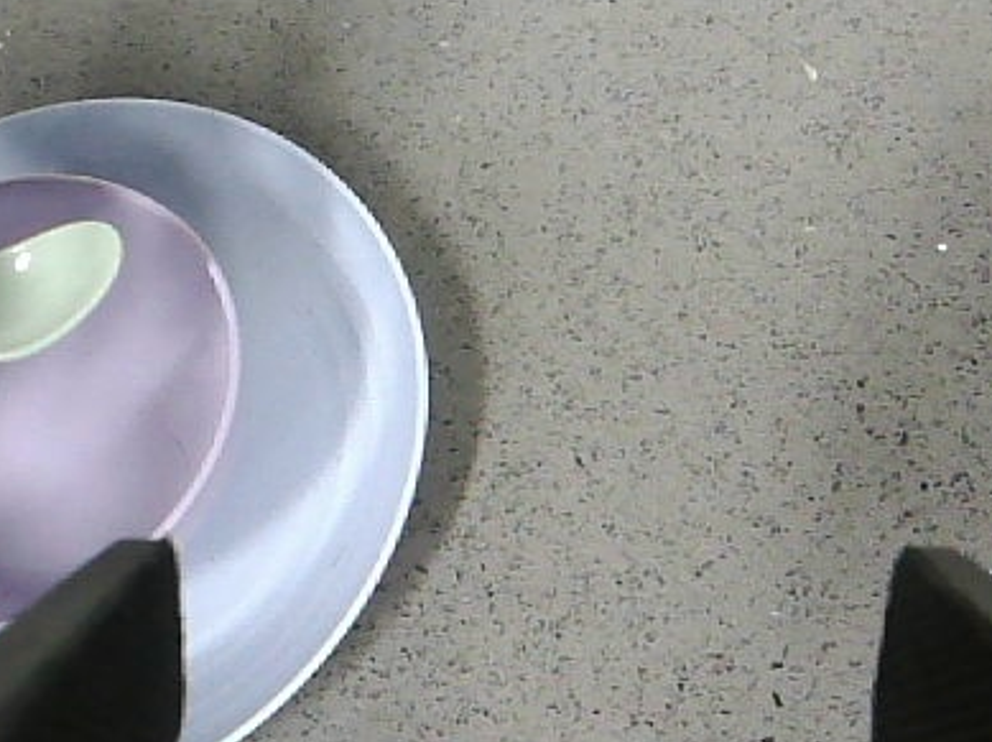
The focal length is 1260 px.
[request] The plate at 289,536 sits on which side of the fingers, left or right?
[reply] left
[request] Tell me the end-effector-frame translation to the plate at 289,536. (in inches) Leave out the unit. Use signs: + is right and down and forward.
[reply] -2.8, 4.8, 8.8
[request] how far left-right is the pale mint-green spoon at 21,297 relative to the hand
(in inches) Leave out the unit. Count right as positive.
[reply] -5.4
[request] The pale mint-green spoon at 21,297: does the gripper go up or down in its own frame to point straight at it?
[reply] down
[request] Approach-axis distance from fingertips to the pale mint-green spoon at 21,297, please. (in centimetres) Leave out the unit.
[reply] 22.0
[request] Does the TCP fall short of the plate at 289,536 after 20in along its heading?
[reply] no
